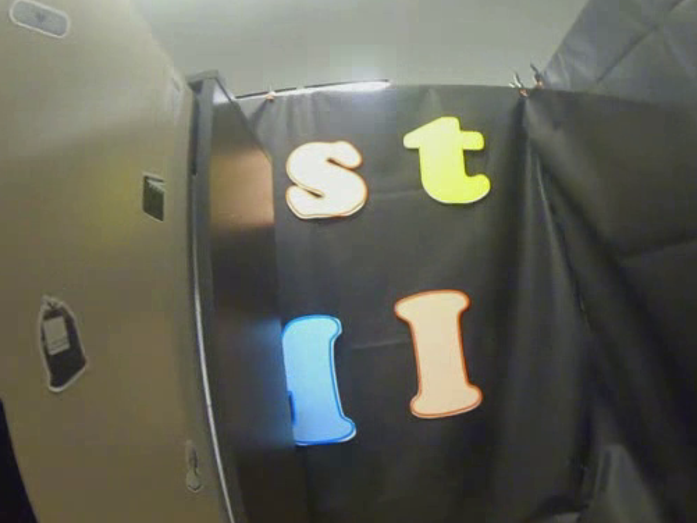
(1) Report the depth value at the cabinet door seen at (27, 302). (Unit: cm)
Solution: 18.5
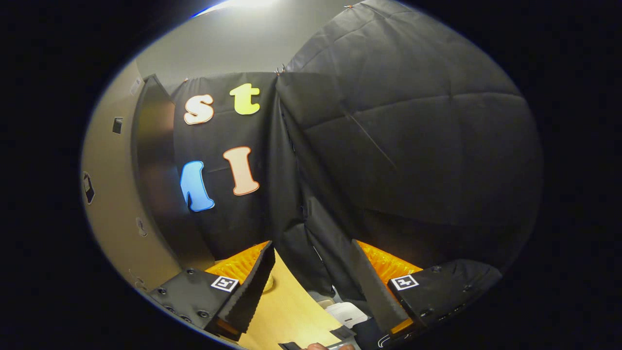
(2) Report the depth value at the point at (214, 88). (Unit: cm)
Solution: 69.7
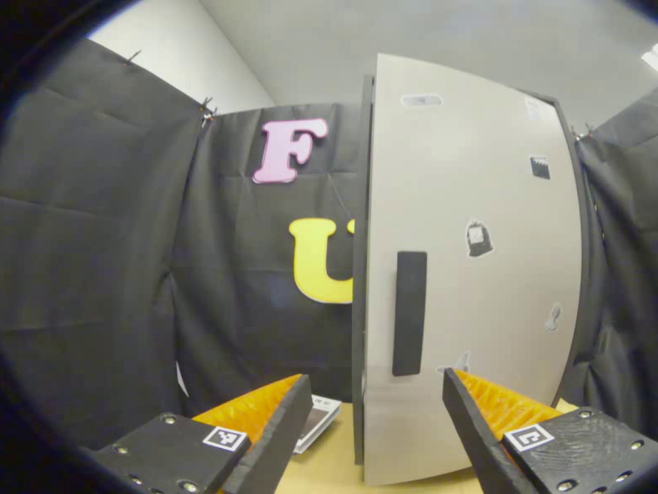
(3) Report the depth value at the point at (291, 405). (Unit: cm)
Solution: 11.1
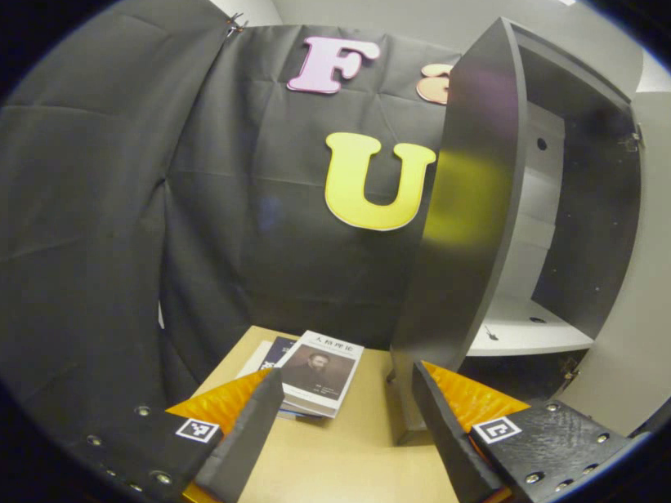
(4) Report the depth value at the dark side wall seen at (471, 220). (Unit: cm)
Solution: 33.4
